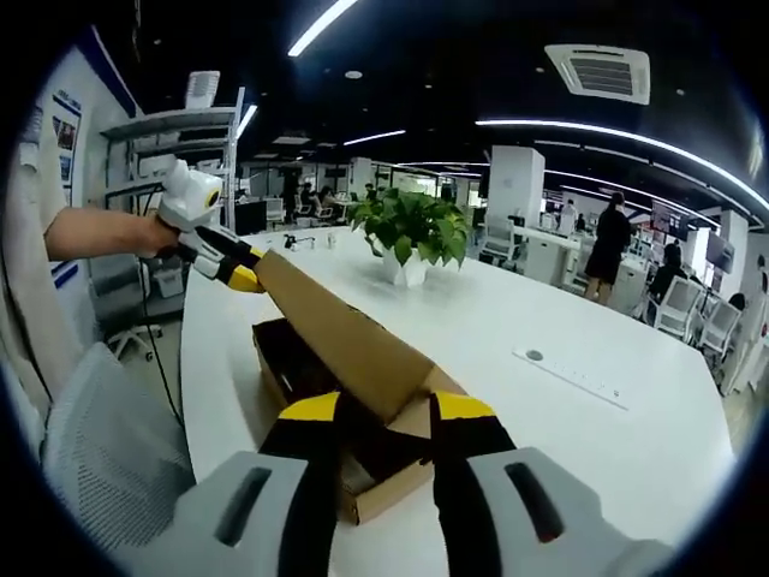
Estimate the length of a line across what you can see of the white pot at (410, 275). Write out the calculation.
Real size ≈ 13.2 cm
Opposite edges: (385, 268), (427, 268)
Size in the image = 427 − 385 = 42 px
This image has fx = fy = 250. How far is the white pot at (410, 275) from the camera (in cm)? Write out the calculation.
Depth = focal length × real size / size in the image = 250 × 13.2 / 42 = 78.6 cm
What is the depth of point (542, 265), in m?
2.675
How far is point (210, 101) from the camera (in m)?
1.370
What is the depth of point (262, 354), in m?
0.300
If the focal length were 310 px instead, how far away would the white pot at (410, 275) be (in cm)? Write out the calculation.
Depth = focal length × real size / size in the image = 310 × 13.2 / 42 = 97.4 cm
